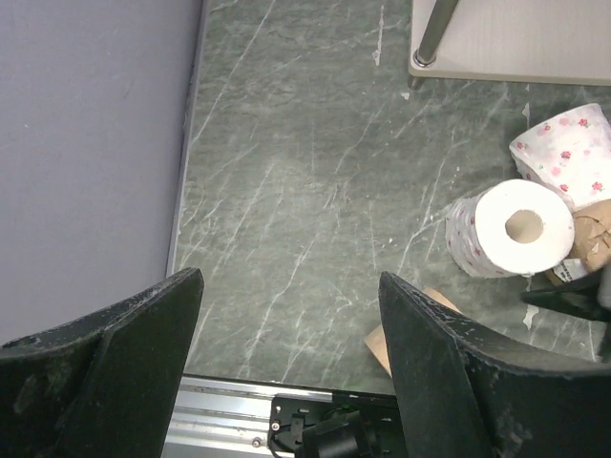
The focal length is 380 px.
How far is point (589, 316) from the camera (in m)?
0.387
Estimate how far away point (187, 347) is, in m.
0.130
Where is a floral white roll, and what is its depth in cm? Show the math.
Location: (563, 153)
Opposite edges: (552, 117), (586, 207)
Apparent span = sqrt((586 - 552)**2 + (207 - 117)**2) = 96 px
Actual span ~ 11.3 cm
Depth = focal length * actual span / apparent span = 380 * 11.3 / 96 = 44.7 cm
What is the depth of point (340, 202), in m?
0.546
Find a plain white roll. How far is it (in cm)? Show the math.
Location: (514, 229)
Opposite edges: (451, 255), (567, 208)
Apparent span = sqrt((567 - 451)**2 + (255 - 208)**2) = 125 px
Actual span ~ 14.4 cm
Depth = focal length * actual span / apparent span = 380 * 14.4 / 125 = 43.8 cm
